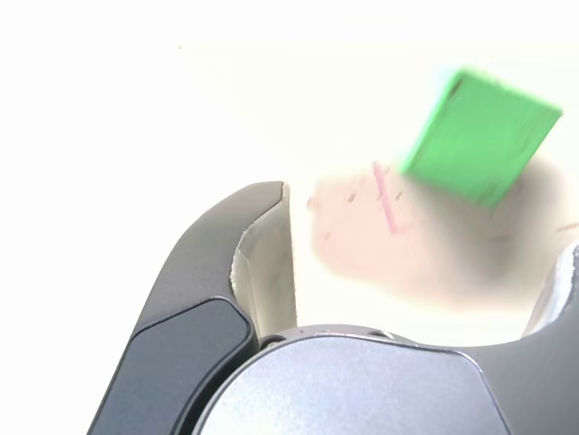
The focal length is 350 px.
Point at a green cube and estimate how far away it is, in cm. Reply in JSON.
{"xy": [485, 130], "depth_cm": 12.9}
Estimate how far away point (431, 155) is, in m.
0.137
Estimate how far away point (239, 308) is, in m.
0.071
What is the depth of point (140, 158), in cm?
19.5
